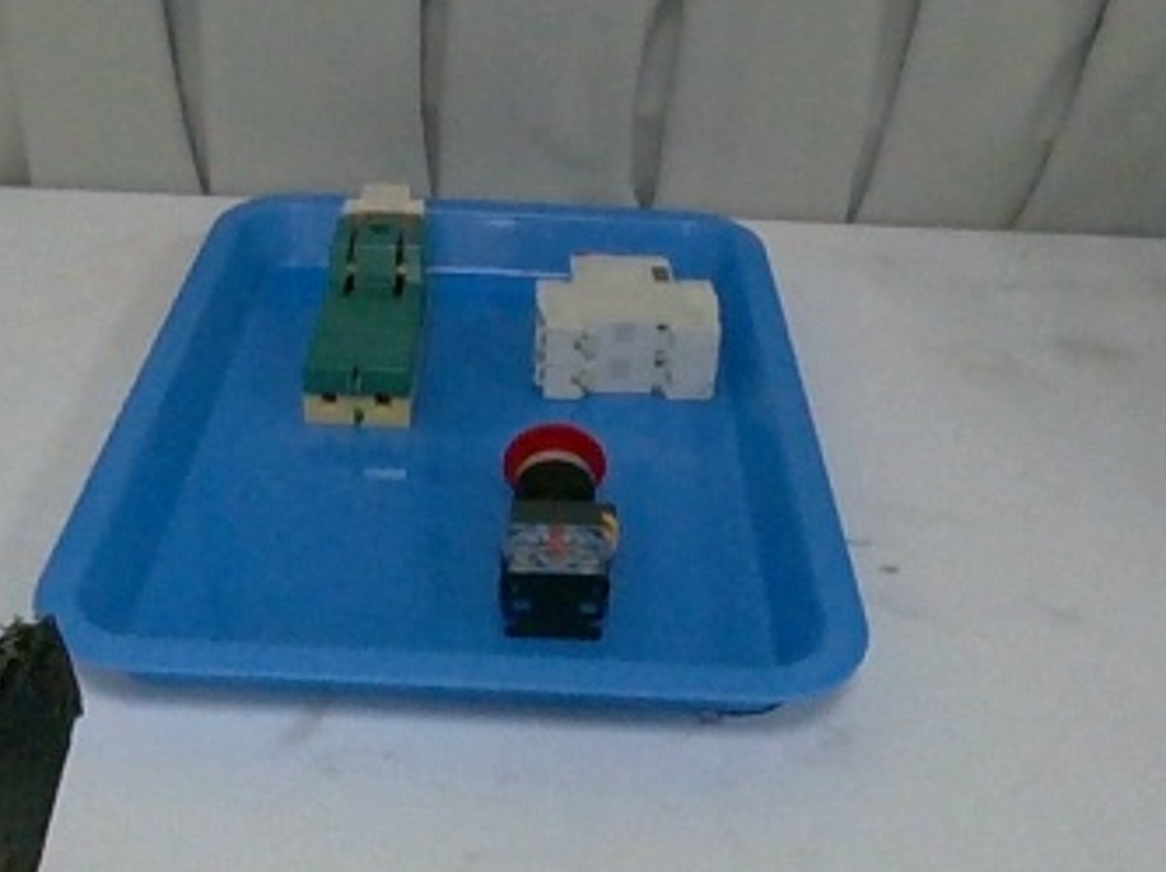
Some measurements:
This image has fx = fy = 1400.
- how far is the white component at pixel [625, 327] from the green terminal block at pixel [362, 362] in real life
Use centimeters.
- Around 11.1 centimeters, point to point.
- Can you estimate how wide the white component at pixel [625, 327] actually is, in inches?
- About 3.0 inches, judging by the image.
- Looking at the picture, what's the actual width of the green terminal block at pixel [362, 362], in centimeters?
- Around 4.3 centimeters, I'd say.
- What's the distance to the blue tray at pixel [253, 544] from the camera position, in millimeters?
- It's about 518 millimeters away.
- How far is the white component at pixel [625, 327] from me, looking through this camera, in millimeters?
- Approximately 591 millimeters.
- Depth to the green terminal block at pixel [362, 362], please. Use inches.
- Approximately 22.7 inches.
